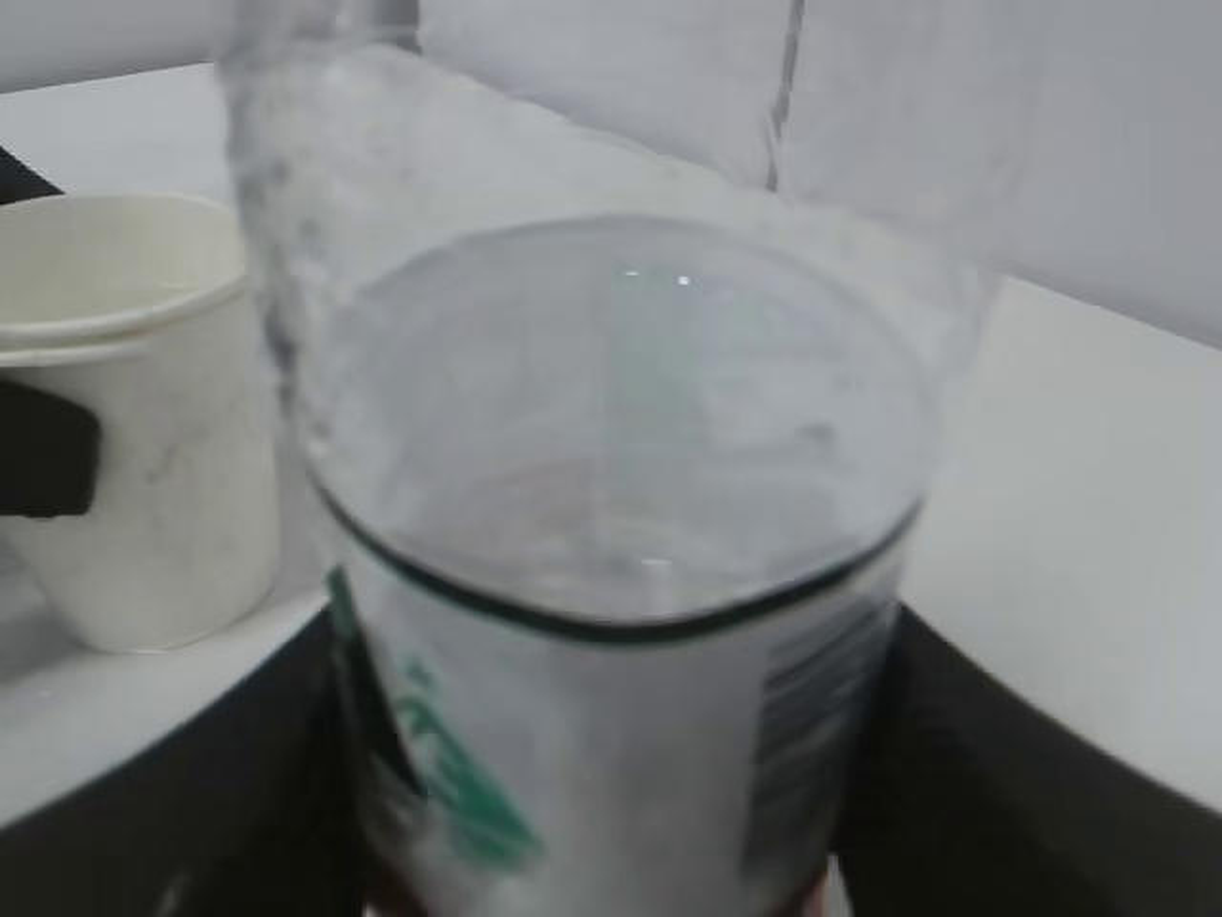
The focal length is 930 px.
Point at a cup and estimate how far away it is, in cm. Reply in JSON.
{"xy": [128, 323], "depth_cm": 17.5}
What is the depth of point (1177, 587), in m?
0.243
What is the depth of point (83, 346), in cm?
17.3
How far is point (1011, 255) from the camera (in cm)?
42.1
